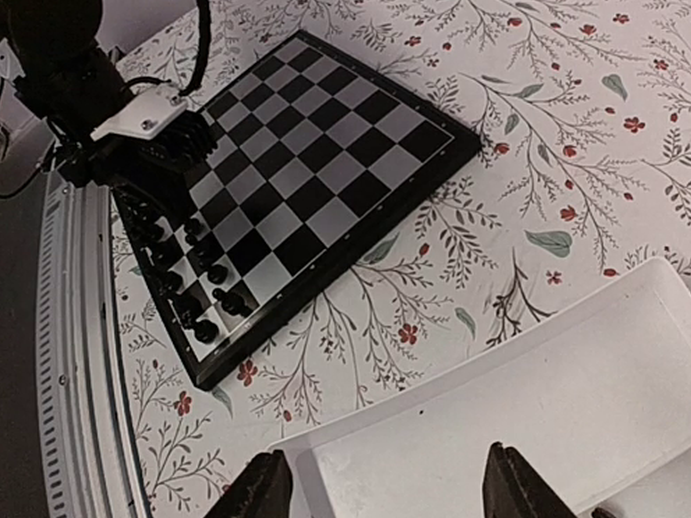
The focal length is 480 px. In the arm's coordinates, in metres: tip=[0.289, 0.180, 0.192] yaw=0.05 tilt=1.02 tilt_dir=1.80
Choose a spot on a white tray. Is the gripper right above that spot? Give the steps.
White tray: pixel (624, 400)
Spot straight below the gripper: (476, 480)
Gap right in the image: about 0.092 m
Gap up in the image: about 0.034 m
Image right, in the arm's axes = (cos(yaw), sin(yaw)) = (cos(0.05), sin(0.05)) = (0.999, 0.050)
Image up, in the arm's axes = (-sin(yaw), cos(yaw)) = (-0.050, 0.999)
Move = gap right * image right + gap up * image up = 0.092 * (0.999, 0.050) + 0.034 * (-0.050, 0.999) = (0.090, 0.039) m
New position = tip + move = (0.289, 0.180) + (0.090, 0.039) = (0.379, 0.219) m
Length of the move = sqrt(0.090^2 + 0.039^2) = 0.098 m
Lined up (within 0.02 m)? 0.098 >= 0.02, so no
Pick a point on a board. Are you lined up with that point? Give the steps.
Board: pixel (328, 152)
Spot straight below the gripper: (476, 480)
Gap right in the image: about -0.093 m
Gap up in the image: about 0.255 m
Image right, in the arm's axes = (cos(yaw), sin(yaw)) = (cos(0.05), sin(0.05)) = (0.999, 0.050)
Image up, in the arm's axes = (-sin(yaw), cos(yaw)) = (-0.050, 0.999)
Move = gap right * image right + gap up * image up = -0.093 * (0.999, 0.050) + 0.255 * (-0.050, 0.999) = (-0.106, 0.250) m
New position = tip + move = (0.289, 0.180) + (-0.106, 0.250) = (0.183, 0.430) m
Length of the move = sqrt((-0.106)^2 + 0.250^2) = 0.272 m
Lined up (within 0.02 m)? 0.272 >= 0.02, so no
